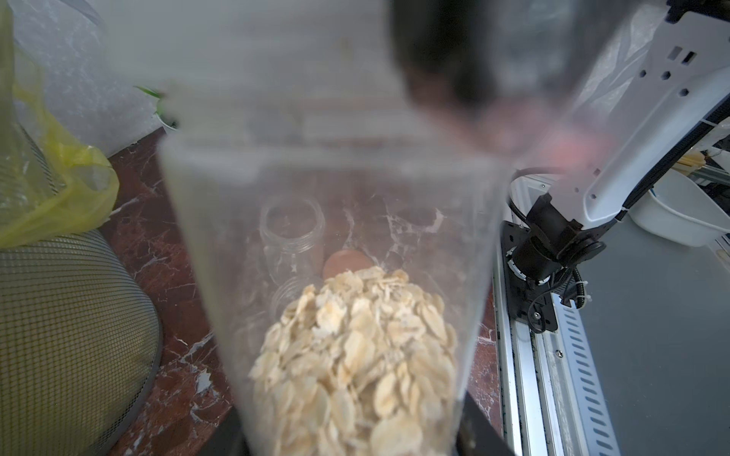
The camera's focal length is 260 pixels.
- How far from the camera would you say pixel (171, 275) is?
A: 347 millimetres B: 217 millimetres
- A
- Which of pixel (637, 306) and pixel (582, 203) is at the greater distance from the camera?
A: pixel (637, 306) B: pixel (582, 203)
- A
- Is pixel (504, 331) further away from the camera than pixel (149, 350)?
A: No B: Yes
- B
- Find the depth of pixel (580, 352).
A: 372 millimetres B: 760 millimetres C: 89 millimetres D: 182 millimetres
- A
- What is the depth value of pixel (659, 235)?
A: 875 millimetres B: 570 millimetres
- B
